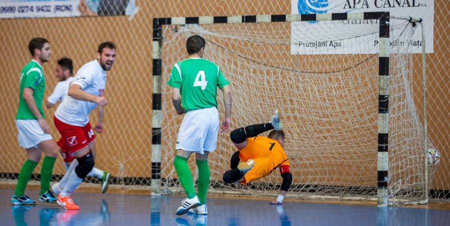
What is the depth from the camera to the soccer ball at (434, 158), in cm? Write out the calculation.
Opposite edges: (431, 148), (431, 166)
Actual span across the view: about 23.3 cm
Span in pixels = 166 - 148 = 18 px
Focal length: about 1280 px
Depth = focal length * actual span / span in pixels = 1280 * 23.3 / 18 = 1656.9 cm
